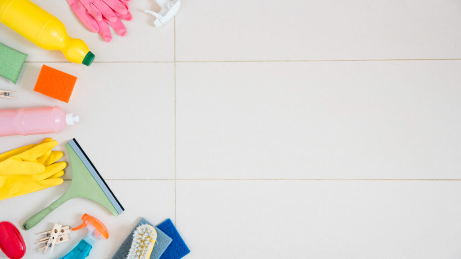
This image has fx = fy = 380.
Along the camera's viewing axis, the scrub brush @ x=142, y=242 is 94.3 centimetres out.
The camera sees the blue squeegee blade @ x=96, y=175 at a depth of 96.6 centimetres.
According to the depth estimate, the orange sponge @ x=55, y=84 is 95.6 centimetres from the camera.
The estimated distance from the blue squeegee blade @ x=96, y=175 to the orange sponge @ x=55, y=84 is 25.2 centimetres.
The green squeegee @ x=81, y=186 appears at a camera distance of 96.5 centimetres.
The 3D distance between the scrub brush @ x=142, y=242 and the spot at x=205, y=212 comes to 17.4 centimetres.
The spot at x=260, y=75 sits 100.4 centimetres from the camera.
